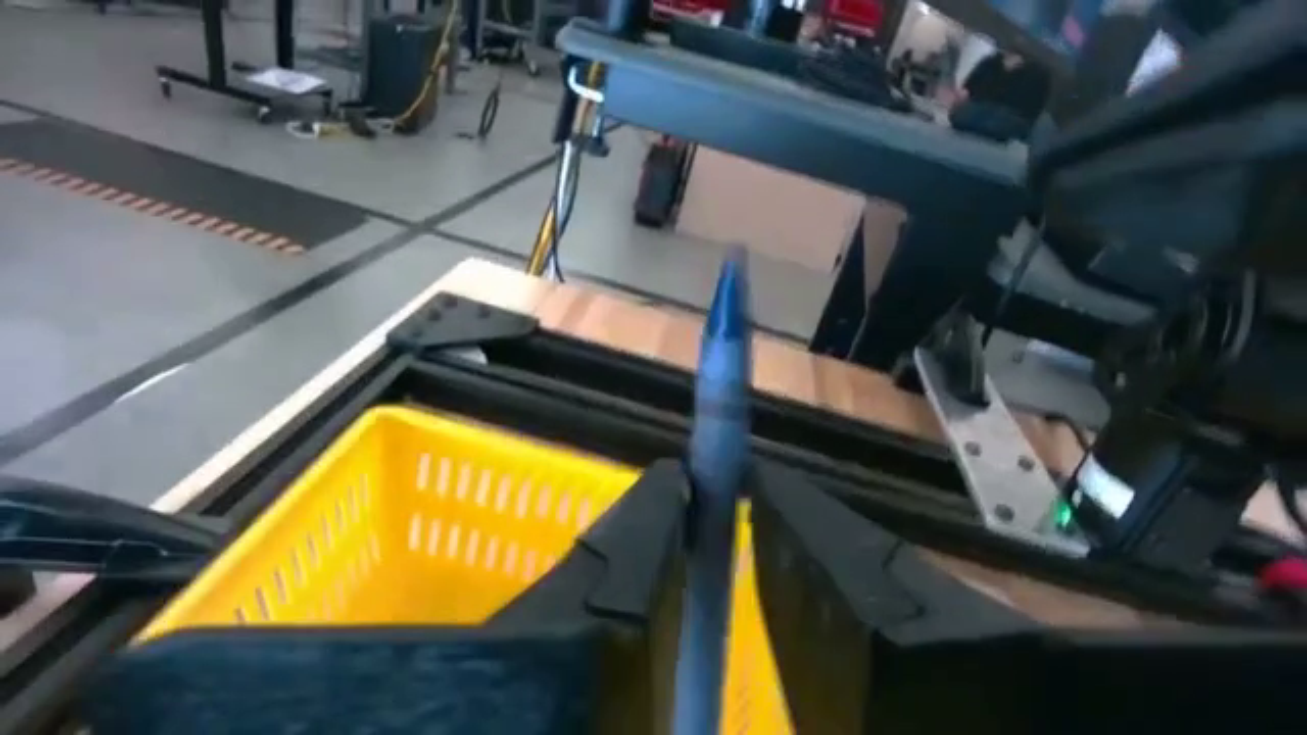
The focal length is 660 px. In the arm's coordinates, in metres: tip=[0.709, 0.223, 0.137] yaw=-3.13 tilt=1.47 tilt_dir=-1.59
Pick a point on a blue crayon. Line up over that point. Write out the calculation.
Blue crayon: pixel (715, 442)
Going straight down, the gripper lands at: (720, 488)
Error right in the image ~ -0.003 m
Error up in the image ~ -0.001 m
Image right, in the arm's axes = (cos(yaw), sin(yaw)) = (cos(-3.13), sin(-3.13)) = (-1.000, -0.012)
Image up, in the arm's axes = (-sin(yaw), cos(yaw)) = (0.012, -1.000)
Move = error right * image right + error up * image up = -0.003 * (-1.000, -0.012) + (-0.001) * (0.012, -1.000) = (0.003, 0.001) m
New position = tip + move = (0.709, 0.223) + (0.003, 0.001) = (0.712, 0.224) m
Distance to move = sqrt(0.003**2 + 0.001**2) = 0.003 m
Already lined up (within 0.02 m)? 0.003 < 0.02, so yes
